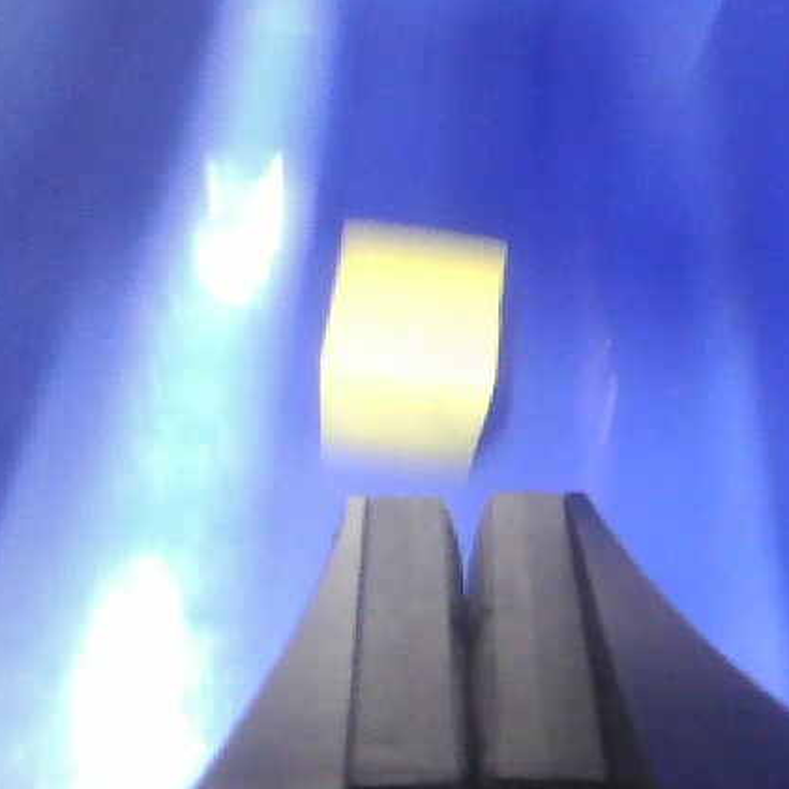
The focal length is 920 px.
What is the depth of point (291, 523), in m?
0.329
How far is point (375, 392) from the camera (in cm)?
31.8
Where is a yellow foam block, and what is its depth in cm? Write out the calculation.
Pixel: (411, 342)
Endpoints: (324, 336), (499, 361)
Size in pixels = √((499 - 324)² + (361 - 336)²) = 177 px
Actual size ≈ 6.0 cm
Distance = focal length · actual size / size in pixels = 920 · 6.0 / 177 = 31.2 cm
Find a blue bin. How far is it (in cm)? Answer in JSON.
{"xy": [38, 358], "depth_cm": 35.5}
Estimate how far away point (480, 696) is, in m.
0.076
